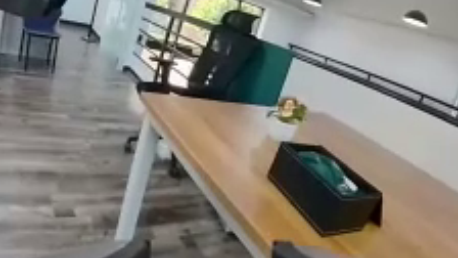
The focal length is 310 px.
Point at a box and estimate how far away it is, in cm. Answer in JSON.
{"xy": [332, 213], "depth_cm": 51.9}
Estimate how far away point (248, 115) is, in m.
1.11
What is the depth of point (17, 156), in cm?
163.5
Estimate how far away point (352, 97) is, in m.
1.47
